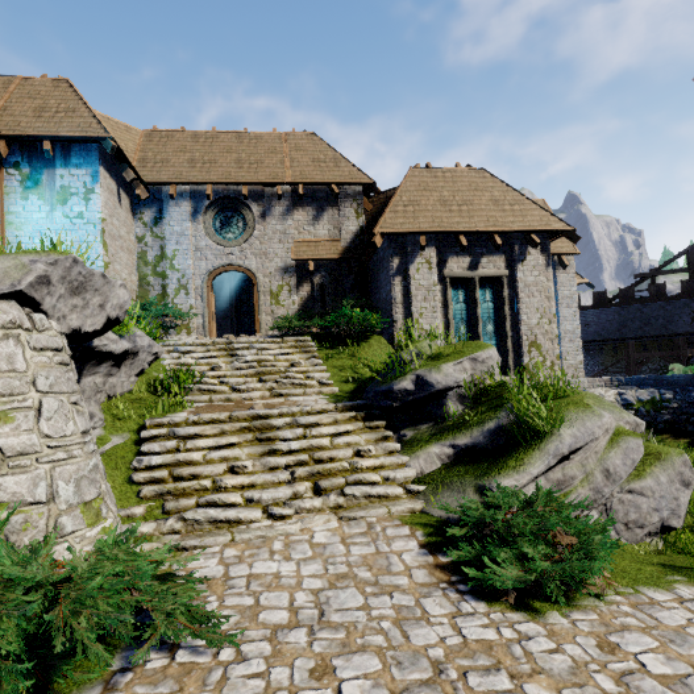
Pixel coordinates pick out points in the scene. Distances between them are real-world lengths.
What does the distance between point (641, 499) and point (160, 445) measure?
336 inches

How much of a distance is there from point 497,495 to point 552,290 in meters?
11.2

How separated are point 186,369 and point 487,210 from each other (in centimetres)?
1149

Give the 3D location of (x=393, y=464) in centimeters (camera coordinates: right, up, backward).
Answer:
(87, -222, -793)

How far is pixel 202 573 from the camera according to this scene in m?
5.26

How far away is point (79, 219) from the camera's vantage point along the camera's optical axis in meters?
12.9

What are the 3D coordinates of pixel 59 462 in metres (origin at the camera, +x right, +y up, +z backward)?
(-3.21, -1.30, -4.62)

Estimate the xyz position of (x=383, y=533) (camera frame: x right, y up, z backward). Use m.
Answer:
(0.55, -2.80, -6.24)

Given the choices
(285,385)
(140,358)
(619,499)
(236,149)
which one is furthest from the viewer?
(236,149)

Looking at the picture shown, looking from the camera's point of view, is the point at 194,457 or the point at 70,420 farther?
the point at 194,457

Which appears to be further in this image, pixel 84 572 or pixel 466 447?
pixel 466 447

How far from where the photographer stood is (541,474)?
677 cm

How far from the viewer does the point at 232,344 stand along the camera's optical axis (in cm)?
1237

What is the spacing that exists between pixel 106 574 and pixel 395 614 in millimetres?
2936

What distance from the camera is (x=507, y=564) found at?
485 cm

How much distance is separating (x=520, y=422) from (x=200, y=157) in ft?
51.6

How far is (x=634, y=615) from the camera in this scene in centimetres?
461

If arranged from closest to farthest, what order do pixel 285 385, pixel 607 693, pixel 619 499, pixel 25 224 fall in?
pixel 607 693 → pixel 619 499 → pixel 285 385 → pixel 25 224

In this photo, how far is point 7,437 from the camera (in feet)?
14.2

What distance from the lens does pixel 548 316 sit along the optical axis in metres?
15.1

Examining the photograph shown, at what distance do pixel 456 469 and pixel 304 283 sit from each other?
11051 millimetres

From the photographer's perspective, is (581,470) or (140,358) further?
(140,358)

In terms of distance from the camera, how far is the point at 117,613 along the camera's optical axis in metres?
3.27
